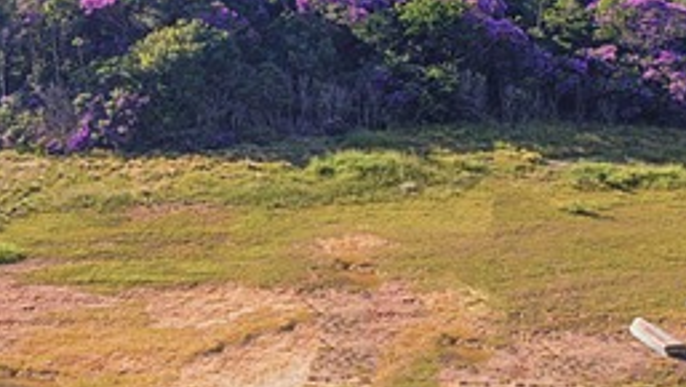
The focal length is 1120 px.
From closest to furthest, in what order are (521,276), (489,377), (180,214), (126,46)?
(489,377) → (521,276) → (180,214) → (126,46)

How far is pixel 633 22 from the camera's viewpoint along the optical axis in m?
78.1

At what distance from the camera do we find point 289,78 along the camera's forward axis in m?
72.0

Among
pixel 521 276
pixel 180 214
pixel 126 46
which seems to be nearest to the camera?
pixel 521 276

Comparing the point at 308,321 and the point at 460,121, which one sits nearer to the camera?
the point at 308,321

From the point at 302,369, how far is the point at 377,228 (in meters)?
15.6

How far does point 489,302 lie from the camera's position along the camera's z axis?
47.0m

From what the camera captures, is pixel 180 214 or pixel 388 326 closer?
pixel 388 326

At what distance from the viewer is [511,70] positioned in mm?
75668

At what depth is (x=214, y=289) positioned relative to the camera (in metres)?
50.5

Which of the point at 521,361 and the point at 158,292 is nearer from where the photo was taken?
the point at 521,361

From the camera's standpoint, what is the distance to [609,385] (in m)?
39.4

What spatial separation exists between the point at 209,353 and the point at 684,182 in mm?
31187

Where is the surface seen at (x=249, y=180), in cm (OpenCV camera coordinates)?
(-518, -78, 6191)

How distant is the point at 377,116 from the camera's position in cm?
7172

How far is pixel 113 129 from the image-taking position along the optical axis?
66979 millimetres

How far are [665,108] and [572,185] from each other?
628 inches

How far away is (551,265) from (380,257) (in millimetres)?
7890

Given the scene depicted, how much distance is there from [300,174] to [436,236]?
10.8m

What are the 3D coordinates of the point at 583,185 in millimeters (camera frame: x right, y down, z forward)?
(13230, -485, 61680)

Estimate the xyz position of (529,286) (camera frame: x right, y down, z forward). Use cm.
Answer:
(802, 396, 4839)

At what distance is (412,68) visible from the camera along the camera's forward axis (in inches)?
2883

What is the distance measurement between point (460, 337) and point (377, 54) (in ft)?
113
